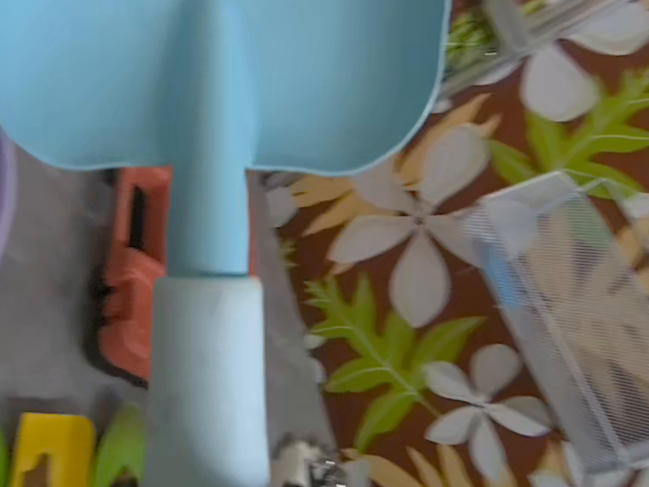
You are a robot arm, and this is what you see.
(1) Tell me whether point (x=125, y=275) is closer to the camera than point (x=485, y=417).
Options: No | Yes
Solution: Yes
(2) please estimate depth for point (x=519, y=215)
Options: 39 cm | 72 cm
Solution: 72 cm
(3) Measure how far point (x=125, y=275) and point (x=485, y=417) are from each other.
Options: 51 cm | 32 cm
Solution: 51 cm
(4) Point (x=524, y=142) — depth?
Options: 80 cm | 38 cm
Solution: 80 cm
